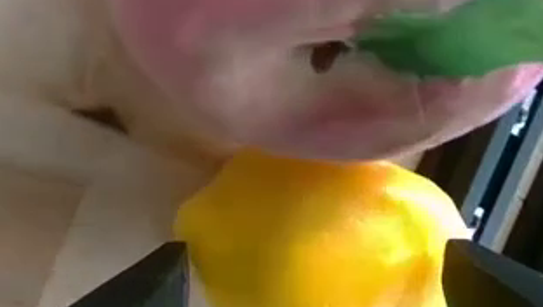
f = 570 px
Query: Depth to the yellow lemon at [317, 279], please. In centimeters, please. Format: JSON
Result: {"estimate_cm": 10.0}
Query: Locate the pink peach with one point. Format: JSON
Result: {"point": [333, 0]}
